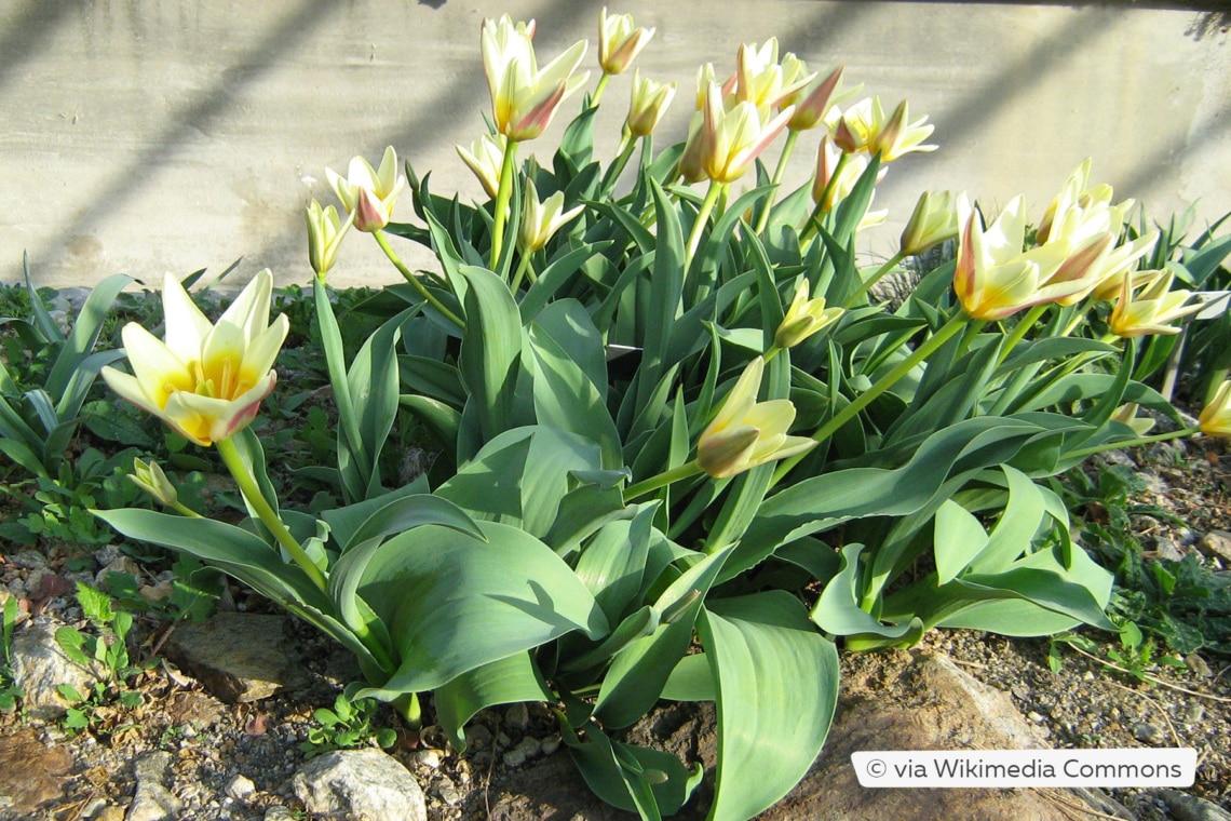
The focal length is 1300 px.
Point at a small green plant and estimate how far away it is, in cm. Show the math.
Pixel: (98, 660)
Endpoints: (96, 725), (99, 591)
Size in pixels = √((99 − 96)² + (725 − 591)²) = 134 px
Physical size ≈ 8.0 cm
Depth = focal length × physical size / size in pixels = 1300 × 8.0 / 134 = 77.6 cm
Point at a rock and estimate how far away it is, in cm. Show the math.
Pixel: (238, 655)
Endpoints: (166, 644), (301, 668)
Size in pixels = √((301 − 166)² + (668 − 644)²) = 137 px
Physical size ≈ 8.4 cm
Depth = focal length × physical size / size in pixels = 1300 × 8.4 / 137 = 79.7 cm
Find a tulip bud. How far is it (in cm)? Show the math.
Pixel: (324, 237)
Endpoints: (322, 280), (328, 205)
Size in pixels = √((328 − 322)² + (280 − 205)²) = 75 px
Physical size ≈ 4.2 cm
Depth = focal length × physical size / size in pixels = 1300 × 4.2 / 75 = 72.8 cm
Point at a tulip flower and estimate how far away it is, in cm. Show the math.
Pixel: (203, 363)
Endpoints: (130, 400), (284, 317)
Size in pixels = √((284 − 130)² + (400 − 317)²) = 175 px
Physical size ≈ 7.9 cm
Depth = focal length × physical size / size in pixels = 1300 × 7.9 / 175 = 58.7 cm
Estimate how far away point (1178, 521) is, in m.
1.051
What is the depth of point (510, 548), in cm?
67.7
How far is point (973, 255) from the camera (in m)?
0.665
